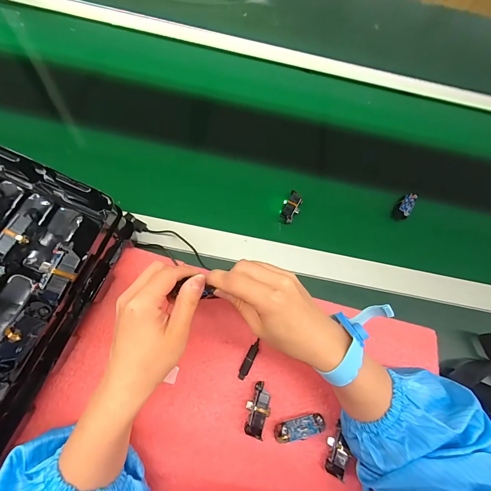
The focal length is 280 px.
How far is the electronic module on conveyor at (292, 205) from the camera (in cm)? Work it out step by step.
Endpoints: (300, 195), (282, 219)
True size ≈ 4.6 cm
Size in pixels = √((300 - 282)² + (219 - 195)²) = 30 px
Depth = focal length · true size / size in pixels = 280 · 4.6 / 30 = 42.9 cm
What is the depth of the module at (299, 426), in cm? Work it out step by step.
Endpoints: (274, 435), (324, 421)
True size ≈ 5.9 cm
Size in pixels = √((324 - 274)² + (435 - 421)²) = 52 px
Depth = focal length · true size / size in pixels = 280 · 5.9 / 52 = 31.8 cm
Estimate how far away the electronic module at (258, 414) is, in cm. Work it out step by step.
Endpoints: (260, 381), (255, 438)
True size ≈ 6.6 cm
Size in pixels = √((260 - 255)² + (438 - 381)²) = 57 px
Depth = focal length · true size / size in pixels = 280 · 6.6 / 57 = 32.4 cm
